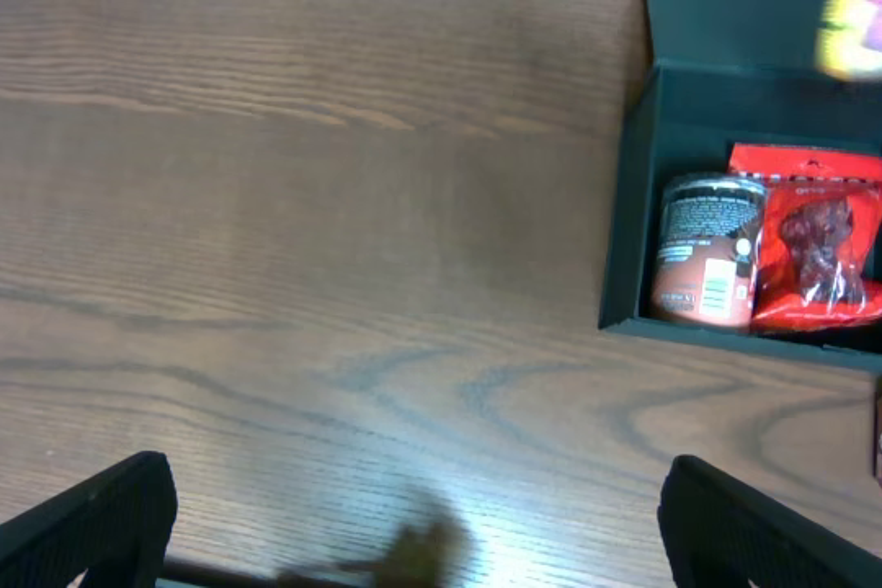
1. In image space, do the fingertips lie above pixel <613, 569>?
Yep.
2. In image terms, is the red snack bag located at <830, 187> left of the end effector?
Nope
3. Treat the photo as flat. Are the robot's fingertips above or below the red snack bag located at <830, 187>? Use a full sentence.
In the photo, the robot's fingertips are below the red snack bag located at <830, 187>.
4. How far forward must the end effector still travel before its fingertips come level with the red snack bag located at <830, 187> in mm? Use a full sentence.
The approach depth from the fingertips to the red snack bag located at <830, 187> is about 303 mm.
